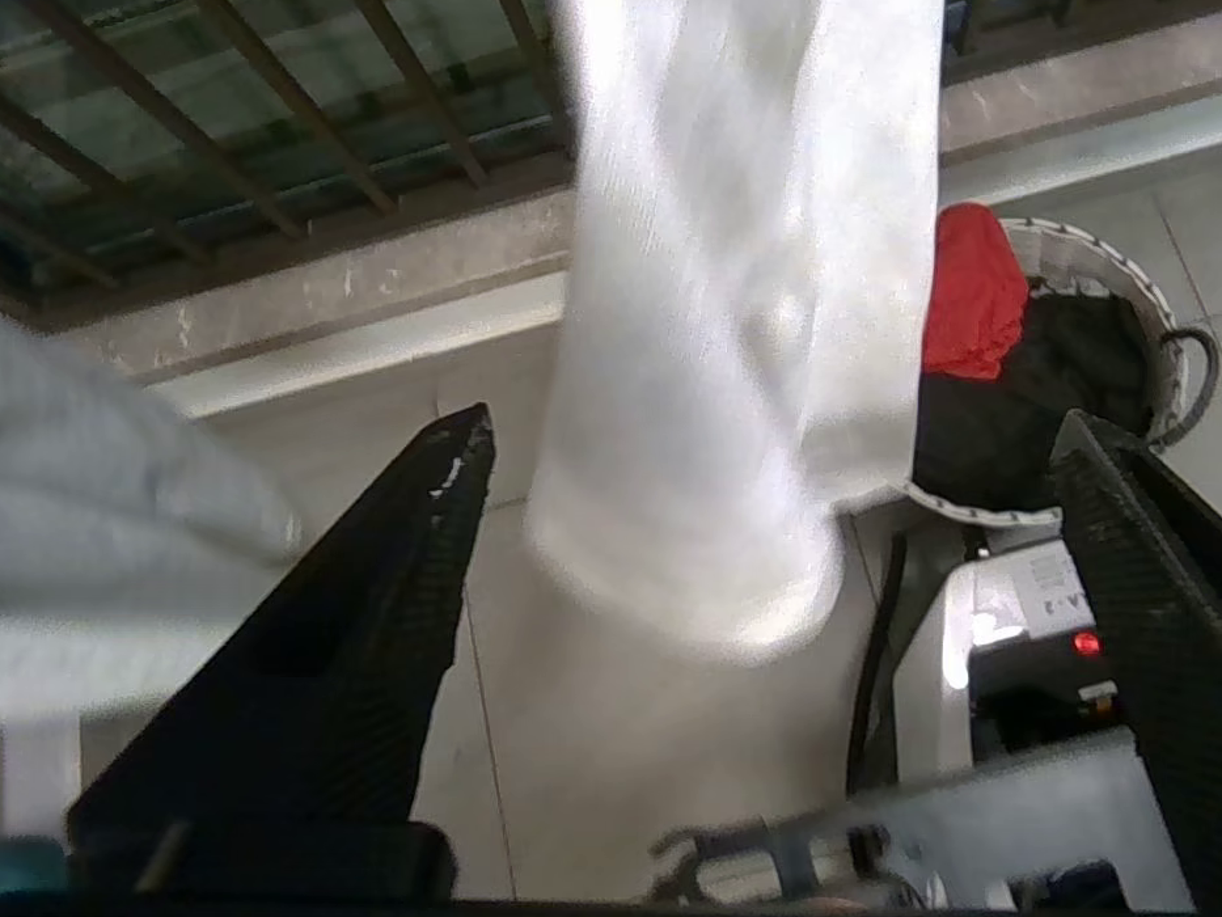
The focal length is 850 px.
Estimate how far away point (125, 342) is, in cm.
115.9
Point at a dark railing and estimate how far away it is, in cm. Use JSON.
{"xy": [256, 105], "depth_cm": 94.2}
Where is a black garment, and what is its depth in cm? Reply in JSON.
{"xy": [1039, 392], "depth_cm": 93.7}
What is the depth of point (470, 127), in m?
1.047
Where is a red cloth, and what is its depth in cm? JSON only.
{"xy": [973, 292], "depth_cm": 92.4}
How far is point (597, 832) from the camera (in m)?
1.156
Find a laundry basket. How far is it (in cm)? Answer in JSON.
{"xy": [1092, 262], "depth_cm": 95.5}
